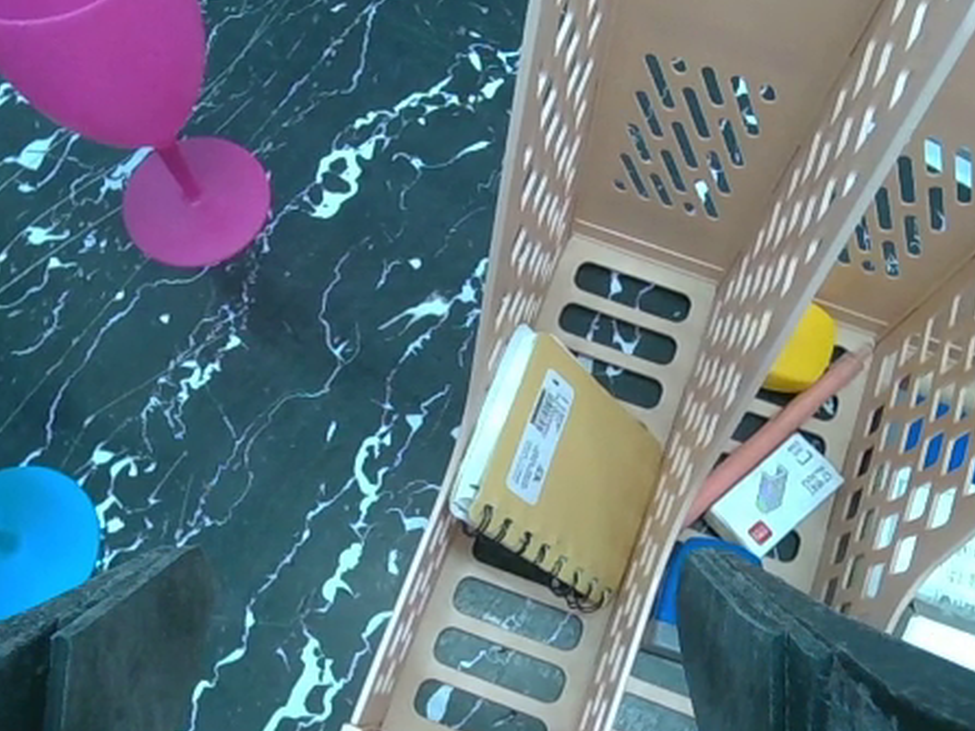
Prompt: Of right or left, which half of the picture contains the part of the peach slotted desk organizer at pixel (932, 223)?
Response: Right.

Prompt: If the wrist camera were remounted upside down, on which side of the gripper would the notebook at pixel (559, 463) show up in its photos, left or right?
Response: Left.

